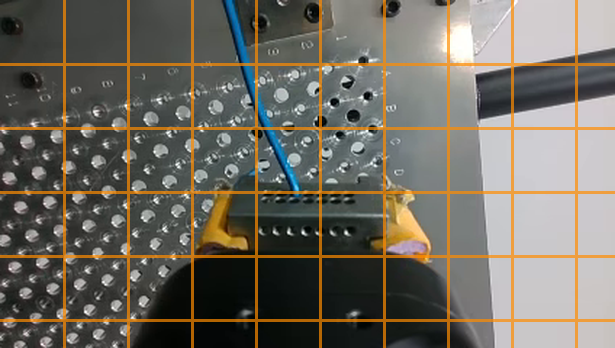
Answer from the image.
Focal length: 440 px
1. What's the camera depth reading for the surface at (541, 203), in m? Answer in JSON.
{"value_m": 0.316}
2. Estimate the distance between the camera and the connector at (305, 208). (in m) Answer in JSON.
{"value_m": 0.121}
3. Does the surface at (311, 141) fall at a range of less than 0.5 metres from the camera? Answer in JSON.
{"value": true}
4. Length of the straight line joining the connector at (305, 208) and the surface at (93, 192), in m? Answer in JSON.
{"value_m": 0.213}
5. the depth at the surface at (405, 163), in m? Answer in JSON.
{"value_m": 0.291}
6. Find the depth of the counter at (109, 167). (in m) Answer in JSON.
{"value_m": 0.278}
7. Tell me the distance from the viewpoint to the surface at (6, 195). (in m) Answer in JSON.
{"value_m": 0.284}
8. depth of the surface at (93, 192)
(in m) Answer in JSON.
{"value_m": 0.282}
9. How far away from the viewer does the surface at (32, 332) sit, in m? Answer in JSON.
{"value_m": 0.308}
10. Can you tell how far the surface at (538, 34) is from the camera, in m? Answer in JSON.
{"value_m": 0.290}
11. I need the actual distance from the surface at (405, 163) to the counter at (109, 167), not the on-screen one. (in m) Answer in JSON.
{"value_m": 0.191}
